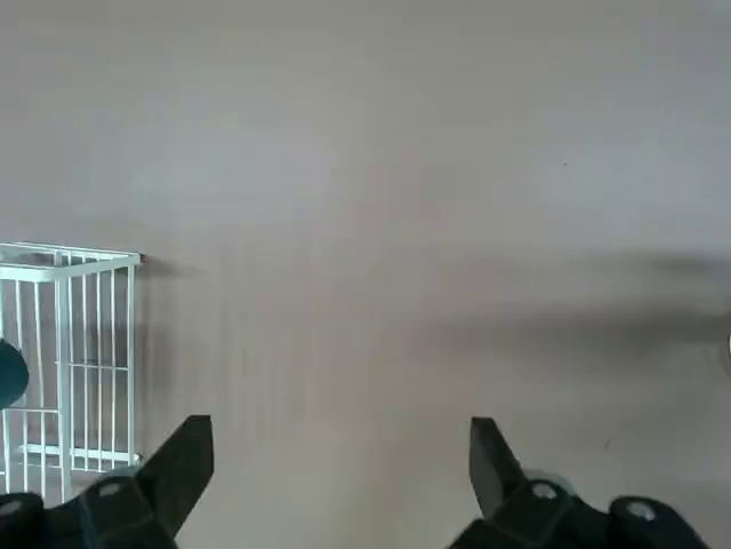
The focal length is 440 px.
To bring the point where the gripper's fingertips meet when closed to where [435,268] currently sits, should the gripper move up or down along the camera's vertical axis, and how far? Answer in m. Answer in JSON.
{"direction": "up", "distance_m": 0.068}

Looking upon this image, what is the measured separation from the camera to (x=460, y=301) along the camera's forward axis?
600mm

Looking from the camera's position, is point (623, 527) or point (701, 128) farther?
point (701, 128)

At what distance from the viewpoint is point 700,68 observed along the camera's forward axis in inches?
21.57

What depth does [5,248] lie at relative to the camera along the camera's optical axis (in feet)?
1.976

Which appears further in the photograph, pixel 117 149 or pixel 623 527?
pixel 117 149

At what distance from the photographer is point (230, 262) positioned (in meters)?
0.603

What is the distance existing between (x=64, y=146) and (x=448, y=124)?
50.9 centimetres

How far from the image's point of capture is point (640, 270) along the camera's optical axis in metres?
0.587

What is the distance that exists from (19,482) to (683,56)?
1084mm

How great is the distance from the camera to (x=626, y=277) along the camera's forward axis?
58.9 centimetres

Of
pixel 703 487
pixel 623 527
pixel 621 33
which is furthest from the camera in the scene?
pixel 703 487

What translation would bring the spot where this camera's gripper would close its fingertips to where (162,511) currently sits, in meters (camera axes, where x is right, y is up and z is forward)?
(-0.043, -0.007, -0.047)

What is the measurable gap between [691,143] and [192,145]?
645mm

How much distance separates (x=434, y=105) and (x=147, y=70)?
37.3 centimetres

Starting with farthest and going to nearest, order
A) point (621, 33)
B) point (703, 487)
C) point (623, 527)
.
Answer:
point (703, 487), point (621, 33), point (623, 527)

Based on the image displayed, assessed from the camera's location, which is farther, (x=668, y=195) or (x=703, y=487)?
(x=703, y=487)

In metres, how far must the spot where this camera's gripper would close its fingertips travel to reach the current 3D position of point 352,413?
0.492

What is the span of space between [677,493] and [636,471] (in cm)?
6.9

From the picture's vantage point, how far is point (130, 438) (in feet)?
2.078

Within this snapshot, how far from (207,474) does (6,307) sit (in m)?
0.661

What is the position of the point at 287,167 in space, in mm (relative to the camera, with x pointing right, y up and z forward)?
(-105, 149, 582)

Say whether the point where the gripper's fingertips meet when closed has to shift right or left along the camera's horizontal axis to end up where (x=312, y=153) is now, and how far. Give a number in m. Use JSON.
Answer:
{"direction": "left", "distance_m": 0.064}

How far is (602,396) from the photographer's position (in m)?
0.613

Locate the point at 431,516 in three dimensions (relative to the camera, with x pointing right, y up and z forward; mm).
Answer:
(94, -346, 647)

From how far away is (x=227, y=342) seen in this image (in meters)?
0.619

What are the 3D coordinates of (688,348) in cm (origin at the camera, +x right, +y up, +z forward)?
(43.8, -9.2, 60.0)
